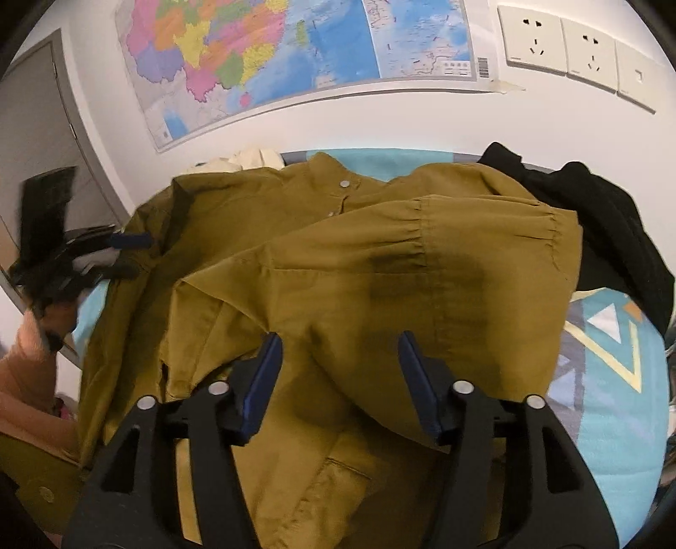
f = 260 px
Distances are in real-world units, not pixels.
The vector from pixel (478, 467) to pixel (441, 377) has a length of 1.6 inches.
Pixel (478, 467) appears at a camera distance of 1.7 inches.
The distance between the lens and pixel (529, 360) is 4.6 inches.
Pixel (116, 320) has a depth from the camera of 8.1 inches.
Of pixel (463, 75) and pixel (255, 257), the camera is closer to pixel (255, 257).
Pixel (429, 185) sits 8.8 inches from the camera.
